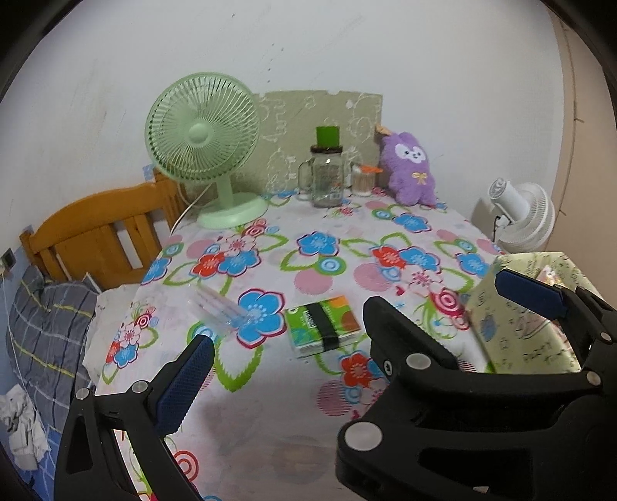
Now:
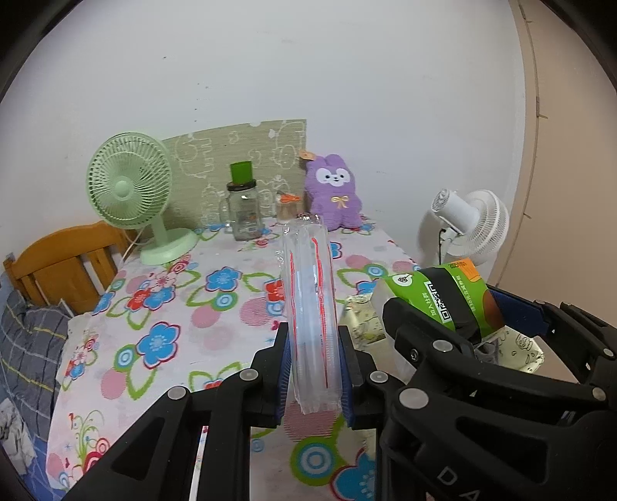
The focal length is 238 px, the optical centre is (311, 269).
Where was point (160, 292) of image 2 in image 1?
[238, 256]
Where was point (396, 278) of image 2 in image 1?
moved
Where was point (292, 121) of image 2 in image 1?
[369, 95]
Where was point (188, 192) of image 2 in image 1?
[255, 155]
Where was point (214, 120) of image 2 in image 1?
[289, 82]
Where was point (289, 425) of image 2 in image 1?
hidden
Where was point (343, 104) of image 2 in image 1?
[416, 86]
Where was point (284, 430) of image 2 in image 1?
hidden
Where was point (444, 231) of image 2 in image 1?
[498, 218]
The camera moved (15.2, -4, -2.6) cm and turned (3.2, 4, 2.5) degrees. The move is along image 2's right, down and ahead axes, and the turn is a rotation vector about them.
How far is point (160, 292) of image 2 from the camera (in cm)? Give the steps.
Match in image 1: (238, 256)
Lens distortion: too large to triangulate
Depth by eye ~ 40.4 cm
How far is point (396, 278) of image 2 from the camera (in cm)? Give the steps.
Match in image 1: it moved, so can't triangulate
Depth by eye ~ 11.3 cm
